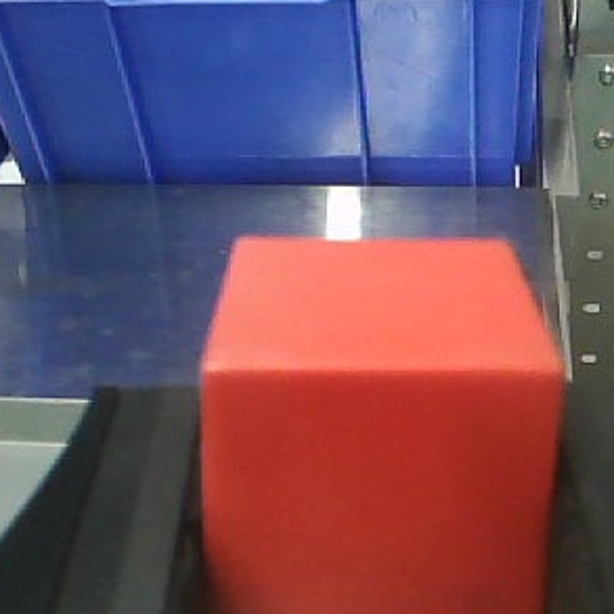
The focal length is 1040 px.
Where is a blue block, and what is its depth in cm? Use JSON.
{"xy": [353, 36], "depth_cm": 55.6}
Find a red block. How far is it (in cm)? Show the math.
Pixel: (384, 388)
Endpoints: (202, 449), (556, 449)
Size in pixels = 556 - 202 = 354 px
True size ≈ 3.3 cm
Depth = focal length * true size / size in pixels = 1040 * 3.3 / 354 = 9.7 cm
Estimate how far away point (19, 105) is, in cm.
61.4
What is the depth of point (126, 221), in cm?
57.4
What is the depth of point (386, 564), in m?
0.101
